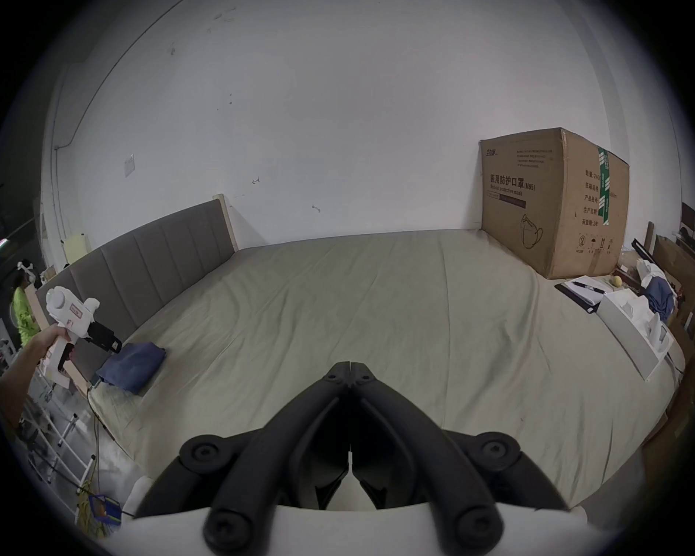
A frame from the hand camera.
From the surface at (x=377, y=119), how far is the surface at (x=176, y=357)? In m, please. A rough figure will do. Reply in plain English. Measured point to point, the surface at (x=377, y=119) and the surface at (x=176, y=357) are 1.25 metres apart.
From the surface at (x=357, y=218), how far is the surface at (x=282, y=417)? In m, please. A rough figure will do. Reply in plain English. Measured point to point, the surface at (x=357, y=218) and the surface at (x=282, y=417) are 1.12 metres apart.
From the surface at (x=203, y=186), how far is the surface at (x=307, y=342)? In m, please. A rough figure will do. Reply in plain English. Measured point to point, the surface at (x=203, y=186) and the surface at (x=307, y=342) are 1.33 metres apart.
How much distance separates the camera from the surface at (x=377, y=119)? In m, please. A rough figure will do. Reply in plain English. The camera is separated from the surface at (x=377, y=119) by 0.85 metres.
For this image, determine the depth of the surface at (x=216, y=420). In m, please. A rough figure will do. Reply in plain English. The surface at (x=216, y=420) sits 0.27 metres from the camera.
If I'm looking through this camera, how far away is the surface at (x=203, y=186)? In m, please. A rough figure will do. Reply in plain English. The distance from the camera to the surface at (x=203, y=186) is 1.11 metres.
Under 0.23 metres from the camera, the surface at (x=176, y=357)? No
